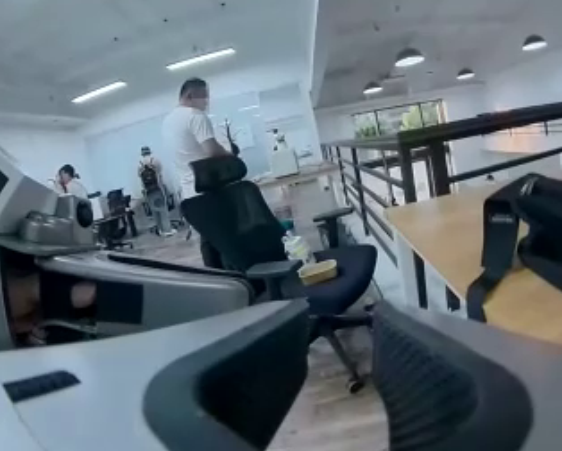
From the point at (518,299), how far is the point at (502,222)? Answer in centimeters. A rough figure will do.
Answer: 16 cm
Tell me: the point at (326,364) or the point at (97,215), which is nearer the camera?
Answer: the point at (326,364)
which one closer to camera, the point at (518,299) or the point at (502,222)?
Answer: the point at (518,299)
